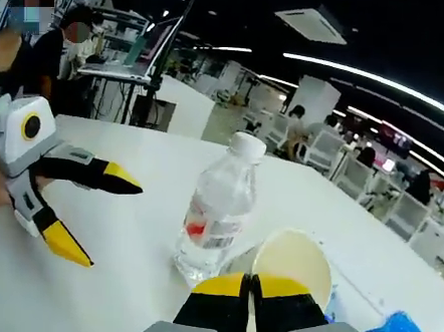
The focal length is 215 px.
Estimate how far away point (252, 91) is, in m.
4.65
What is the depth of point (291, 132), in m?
3.35
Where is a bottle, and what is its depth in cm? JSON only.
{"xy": [219, 208], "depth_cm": 18.9}
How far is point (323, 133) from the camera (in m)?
2.74
